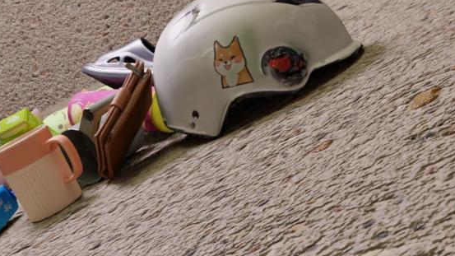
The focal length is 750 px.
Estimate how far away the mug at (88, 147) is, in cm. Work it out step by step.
Edges: (77, 179), (144, 134)
Real size ≈ 11.3 cm
Size in pixels = √((144 - 77)² + (179 - 134)²) = 81 px
Distance from the camera = focal length × real size / size in pixels = 750 × 11.3 / 81 = 104.6 cm
